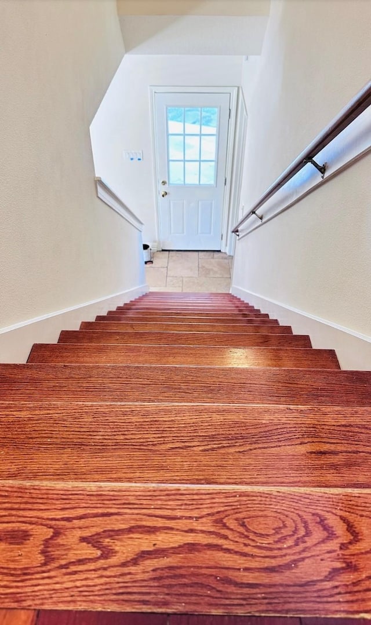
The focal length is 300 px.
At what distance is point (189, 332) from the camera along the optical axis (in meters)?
1.59

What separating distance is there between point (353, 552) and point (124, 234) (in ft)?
8.78

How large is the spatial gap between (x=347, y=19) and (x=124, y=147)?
148 inches

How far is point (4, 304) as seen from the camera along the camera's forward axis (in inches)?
40.1

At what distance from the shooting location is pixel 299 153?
1.52m

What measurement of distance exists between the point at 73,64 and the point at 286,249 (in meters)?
1.51

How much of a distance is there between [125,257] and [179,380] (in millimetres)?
2118

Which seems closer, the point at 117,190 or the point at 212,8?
the point at 212,8

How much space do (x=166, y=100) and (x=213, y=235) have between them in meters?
1.97

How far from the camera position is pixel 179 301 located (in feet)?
10.1

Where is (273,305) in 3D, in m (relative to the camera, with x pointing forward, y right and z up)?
(2.06, 0.61, 0.05)

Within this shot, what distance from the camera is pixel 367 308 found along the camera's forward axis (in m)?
1.00

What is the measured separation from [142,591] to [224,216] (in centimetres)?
481

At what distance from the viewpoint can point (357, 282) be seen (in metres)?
1.06

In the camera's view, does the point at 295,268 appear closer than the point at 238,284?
Yes

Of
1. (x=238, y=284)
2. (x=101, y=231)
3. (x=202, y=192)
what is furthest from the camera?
(x=202, y=192)

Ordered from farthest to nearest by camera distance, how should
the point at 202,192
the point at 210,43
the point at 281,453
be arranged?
the point at 202,192, the point at 210,43, the point at 281,453

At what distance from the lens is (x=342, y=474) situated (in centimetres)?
59

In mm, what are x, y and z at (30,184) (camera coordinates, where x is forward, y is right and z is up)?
(1137, -593, 490)

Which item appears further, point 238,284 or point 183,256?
point 183,256

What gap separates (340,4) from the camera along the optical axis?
1.22m

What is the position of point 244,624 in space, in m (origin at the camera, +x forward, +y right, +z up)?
(0.39, 0.08, -0.41)

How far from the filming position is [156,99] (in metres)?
4.01
